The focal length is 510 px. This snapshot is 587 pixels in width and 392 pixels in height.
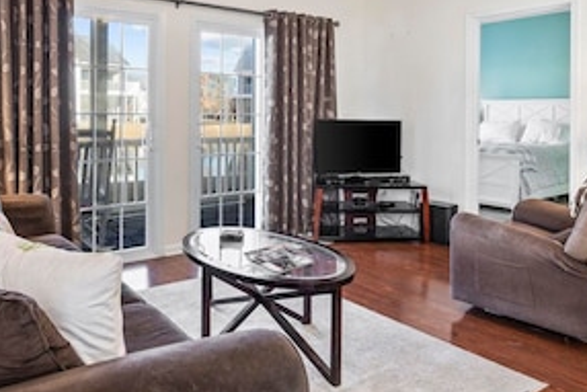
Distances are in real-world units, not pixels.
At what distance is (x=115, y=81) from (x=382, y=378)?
2.83 m

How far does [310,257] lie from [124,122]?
2187mm

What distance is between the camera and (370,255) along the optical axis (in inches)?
174

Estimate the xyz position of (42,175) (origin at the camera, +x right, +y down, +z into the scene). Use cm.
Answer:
(-174, -16, 336)

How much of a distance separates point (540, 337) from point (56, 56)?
3.40 meters

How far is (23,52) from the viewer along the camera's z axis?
3.14 meters

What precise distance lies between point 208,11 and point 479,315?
3.07 metres

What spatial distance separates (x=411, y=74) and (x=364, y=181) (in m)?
1.21

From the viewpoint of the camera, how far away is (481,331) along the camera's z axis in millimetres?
2970

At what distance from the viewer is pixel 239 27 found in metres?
4.41

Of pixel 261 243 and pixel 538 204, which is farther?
pixel 538 204

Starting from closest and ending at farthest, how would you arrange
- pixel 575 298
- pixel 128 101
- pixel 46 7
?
1. pixel 575 298
2. pixel 46 7
3. pixel 128 101

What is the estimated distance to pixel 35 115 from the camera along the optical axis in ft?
10.6

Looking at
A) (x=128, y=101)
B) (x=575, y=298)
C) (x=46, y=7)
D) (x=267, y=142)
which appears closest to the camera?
(x=575, y=298)

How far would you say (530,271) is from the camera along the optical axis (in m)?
2.81

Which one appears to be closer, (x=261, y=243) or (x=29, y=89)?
(x=261, y=243)

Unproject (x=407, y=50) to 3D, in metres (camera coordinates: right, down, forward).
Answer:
(1.13, -1.51, 5.05)

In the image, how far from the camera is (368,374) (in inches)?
97.2

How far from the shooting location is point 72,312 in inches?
45.0

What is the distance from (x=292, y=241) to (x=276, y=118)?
213 cm

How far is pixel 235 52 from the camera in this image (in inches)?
177

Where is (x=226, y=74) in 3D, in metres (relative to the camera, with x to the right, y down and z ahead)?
(-0.63, -1.13, 4.47)
